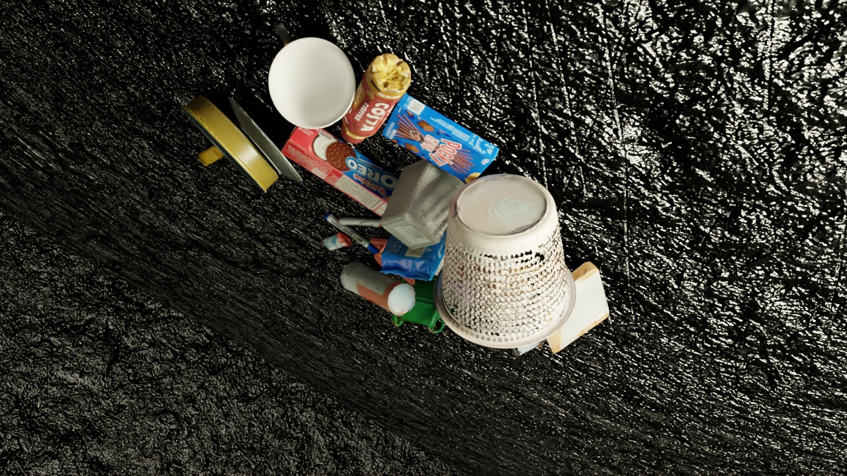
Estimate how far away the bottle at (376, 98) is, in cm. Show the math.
Edge pixels: (400, 58), (348, 142)
True size: about 13.7 cm
Apparent size = sqrt((400 - 348)^2 + (142 - 58)^2) = 99 px
Focal length: about 610 px
Distance from the camera = focal length * true size / apparent size = 610 * 13.7 / 99 = 84.4 cm
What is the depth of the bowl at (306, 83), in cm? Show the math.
Edge pixels: (312, 37), (312, 129)
True size: about 12.7 cm
Apparent size = 129 - 37 = 92 px
Distance from the camera = focal length * true size / apparent size = 610 * 12.7 / 92 = 84.2 cm
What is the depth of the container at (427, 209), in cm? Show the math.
Edge pixels: (439, 167), (404, 244)
True size: about 13.5 cm
Apparent size = sqrt((439 - 404)^2 + (244 - 167)^2) = 85 px
Distance from the camera = focal length * true size / apparent size = 610 * 13.5 / 85 = 96.9 cm
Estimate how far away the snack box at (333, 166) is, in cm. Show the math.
Edge pixels: (291, 134), (390, 197)
True size: about 19.8 cm
Apparent size = sqrt((390 - 291)^2 + (197 - 134)^2) = 117 px
Distance from the camera = focal length * true size / apparent size = 610 * 19.8 / 117 = 103.2 cm
